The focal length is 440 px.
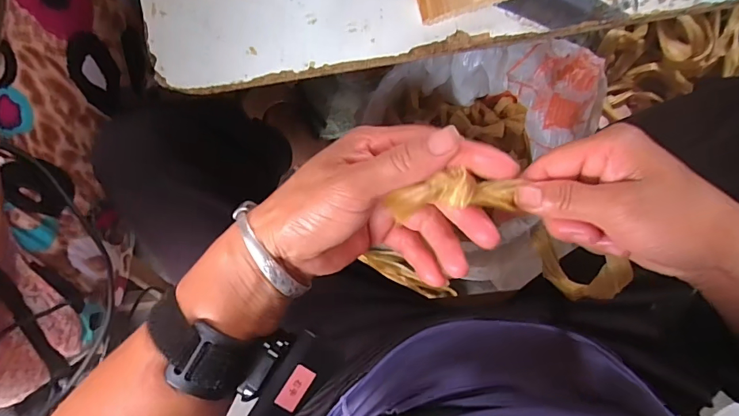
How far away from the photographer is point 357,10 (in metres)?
0.313

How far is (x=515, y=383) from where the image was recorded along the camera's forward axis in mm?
303

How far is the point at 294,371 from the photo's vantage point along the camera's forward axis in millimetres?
248

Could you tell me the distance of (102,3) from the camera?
42.5cm

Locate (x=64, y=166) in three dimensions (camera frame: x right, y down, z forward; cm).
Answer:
(-30.6, -4.2, 43.7)

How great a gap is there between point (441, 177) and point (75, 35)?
39.5 centimetres

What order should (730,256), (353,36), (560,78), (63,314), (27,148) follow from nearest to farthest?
1. (730,256)
2. (353,36)
3. (27,148)
4. (63,314)
5. (560,78)

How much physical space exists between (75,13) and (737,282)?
547 millimetres

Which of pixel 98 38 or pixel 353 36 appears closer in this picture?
pixel 353 36

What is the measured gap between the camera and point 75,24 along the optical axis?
0.414m

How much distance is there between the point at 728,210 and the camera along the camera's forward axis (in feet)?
0.698

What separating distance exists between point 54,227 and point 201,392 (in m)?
0.337

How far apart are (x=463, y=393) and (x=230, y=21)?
32.2 cm

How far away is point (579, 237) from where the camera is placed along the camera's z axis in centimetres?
24.9

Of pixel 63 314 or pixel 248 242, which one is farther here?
pixel 63 314

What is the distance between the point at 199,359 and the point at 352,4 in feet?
0.830

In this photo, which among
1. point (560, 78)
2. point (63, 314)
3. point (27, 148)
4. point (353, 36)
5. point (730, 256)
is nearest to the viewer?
point (730, 256)

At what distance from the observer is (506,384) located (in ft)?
0.998

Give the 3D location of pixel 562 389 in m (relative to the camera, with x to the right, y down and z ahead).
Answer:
(0.132, 0.125, 0.299)

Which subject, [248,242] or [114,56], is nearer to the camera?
[248,242]

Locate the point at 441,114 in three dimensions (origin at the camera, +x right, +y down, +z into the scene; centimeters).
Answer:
(10.1, -13.1, 61.1)

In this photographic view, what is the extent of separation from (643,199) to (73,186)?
1.635 feet

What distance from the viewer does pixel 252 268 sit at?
0.762ft
